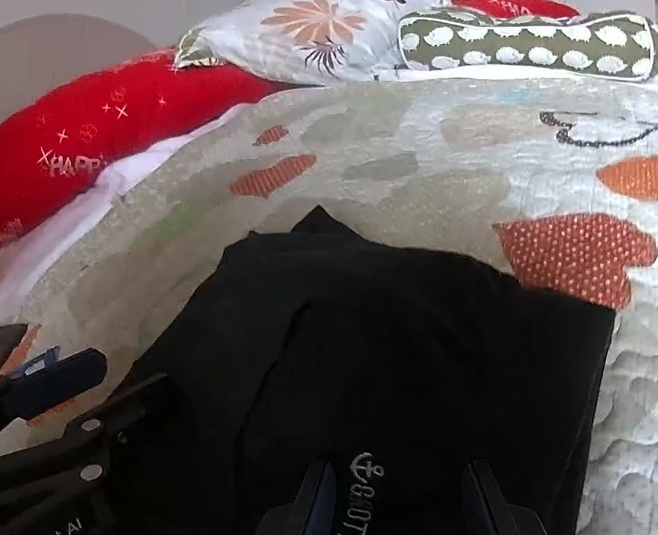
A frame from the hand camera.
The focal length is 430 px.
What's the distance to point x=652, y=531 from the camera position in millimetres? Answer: approx. 92 millimeters
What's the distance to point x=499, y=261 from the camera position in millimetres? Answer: approx. 224 millimeters
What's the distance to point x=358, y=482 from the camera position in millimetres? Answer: approx. 110 millimeters
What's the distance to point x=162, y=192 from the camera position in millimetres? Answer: approx. 524 millimeters
